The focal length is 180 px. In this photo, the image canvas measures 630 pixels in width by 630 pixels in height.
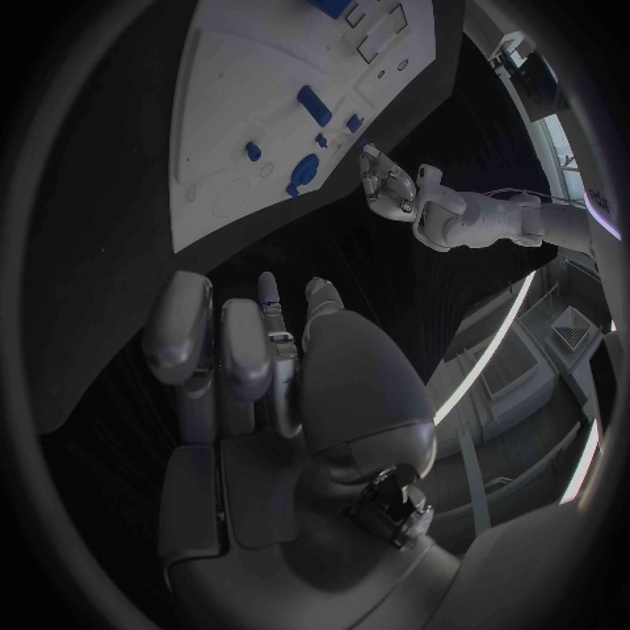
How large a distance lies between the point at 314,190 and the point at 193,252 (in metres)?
0.334

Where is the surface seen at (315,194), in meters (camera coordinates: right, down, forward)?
(0.013, -0.276, 0.467)

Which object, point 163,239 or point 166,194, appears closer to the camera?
point 166,194

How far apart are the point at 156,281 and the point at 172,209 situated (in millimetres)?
125

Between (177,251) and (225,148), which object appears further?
(177,251)

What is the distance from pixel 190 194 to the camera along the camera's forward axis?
15.3cm

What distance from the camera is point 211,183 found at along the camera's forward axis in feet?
0.542

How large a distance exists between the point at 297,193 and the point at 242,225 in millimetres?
119

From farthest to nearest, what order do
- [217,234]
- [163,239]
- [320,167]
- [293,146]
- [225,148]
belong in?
[320,167], [217,234], [293,146], [163,239], [225,148]

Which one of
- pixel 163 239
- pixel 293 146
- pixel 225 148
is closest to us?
pixel 225 148

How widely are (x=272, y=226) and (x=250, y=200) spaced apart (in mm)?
180

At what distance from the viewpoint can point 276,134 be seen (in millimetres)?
160

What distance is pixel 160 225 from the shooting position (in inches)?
5.98

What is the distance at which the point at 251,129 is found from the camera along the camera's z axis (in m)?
0.130

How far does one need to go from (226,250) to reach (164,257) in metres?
0.156

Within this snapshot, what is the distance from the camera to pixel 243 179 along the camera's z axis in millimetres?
203

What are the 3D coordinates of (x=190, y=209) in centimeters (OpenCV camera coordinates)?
(-14.5, -10.1, 16.9)

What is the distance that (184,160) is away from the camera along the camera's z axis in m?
0.103

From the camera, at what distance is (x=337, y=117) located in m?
0.206

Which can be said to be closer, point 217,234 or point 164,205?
point 164,205

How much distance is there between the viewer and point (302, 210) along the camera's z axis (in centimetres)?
50.1

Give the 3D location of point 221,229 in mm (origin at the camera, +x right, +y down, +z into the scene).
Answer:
(-154, -116, 266)

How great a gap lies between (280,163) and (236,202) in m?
0.083
